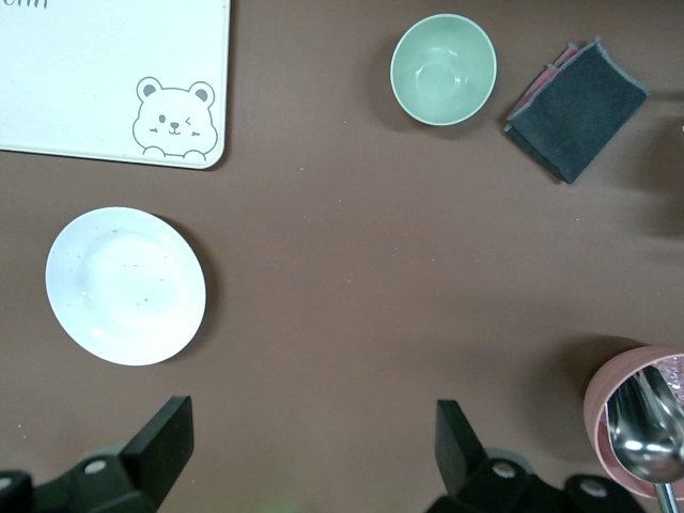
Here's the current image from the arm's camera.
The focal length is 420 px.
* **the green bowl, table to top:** 5.0 centimetres
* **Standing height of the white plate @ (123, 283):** 3.2 centimetres
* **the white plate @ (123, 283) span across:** 22.6 centimetres
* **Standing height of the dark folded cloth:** 2.3 centimetres
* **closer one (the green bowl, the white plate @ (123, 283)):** The green bowl
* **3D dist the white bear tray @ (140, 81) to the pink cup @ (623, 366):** 71.7 centimetres
